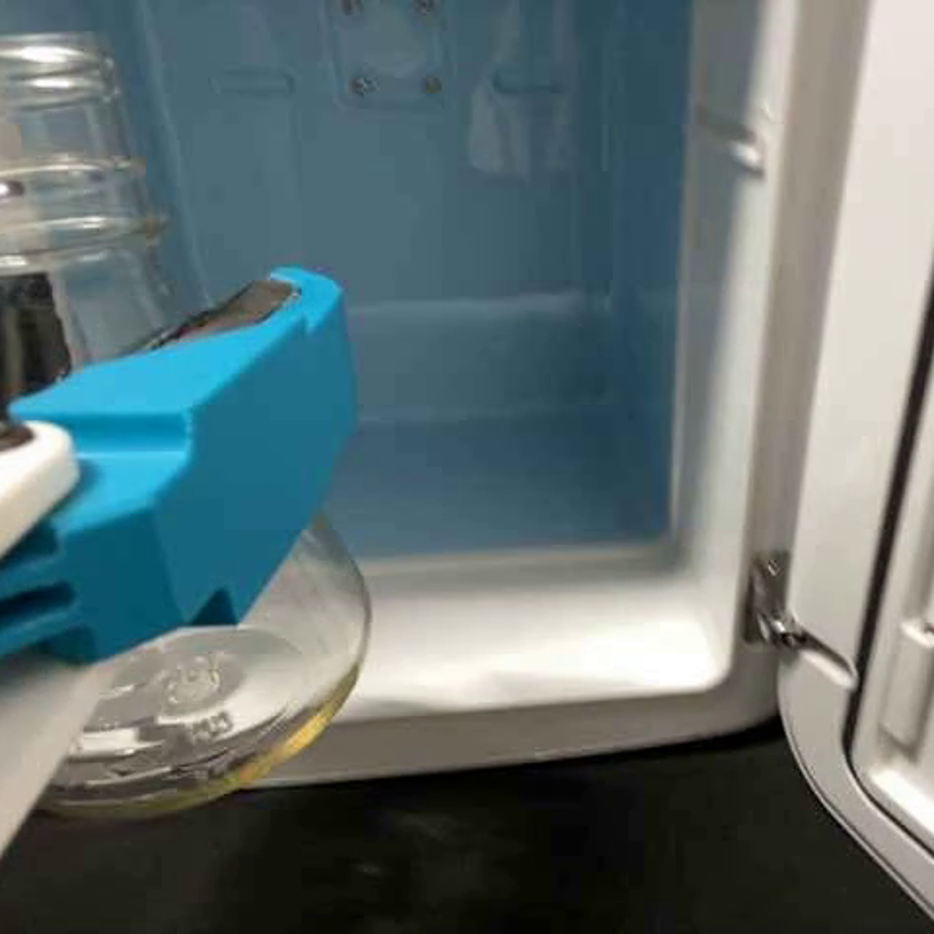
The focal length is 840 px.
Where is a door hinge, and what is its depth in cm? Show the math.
Location: (769, 621)
Edges: (777, 549), (777, 646)
Size in the image = 646 - 549 = 97 px
Physical size: about 2.9 cm
Depth = focal length * physical size / size in the image = 840 * 2.9 / 97 = 25.1 cm
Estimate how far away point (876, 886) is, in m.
0.24
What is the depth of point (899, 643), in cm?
21.1
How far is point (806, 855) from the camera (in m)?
0.25
